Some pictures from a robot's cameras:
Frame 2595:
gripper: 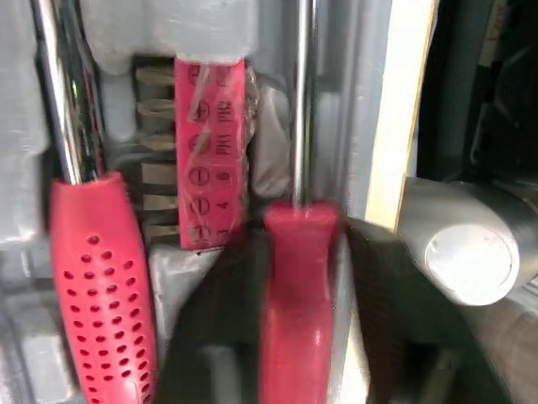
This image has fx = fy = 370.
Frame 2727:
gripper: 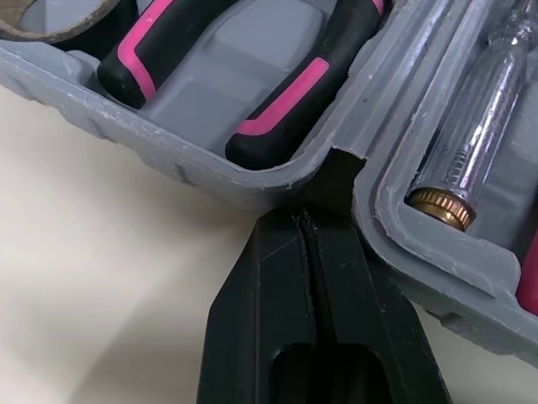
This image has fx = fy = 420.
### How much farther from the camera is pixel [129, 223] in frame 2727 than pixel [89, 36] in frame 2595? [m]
0.024

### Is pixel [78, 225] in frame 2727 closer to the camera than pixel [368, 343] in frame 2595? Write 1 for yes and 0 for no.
0

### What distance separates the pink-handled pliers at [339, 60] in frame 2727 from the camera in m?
0.099

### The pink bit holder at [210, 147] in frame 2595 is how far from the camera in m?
0.091

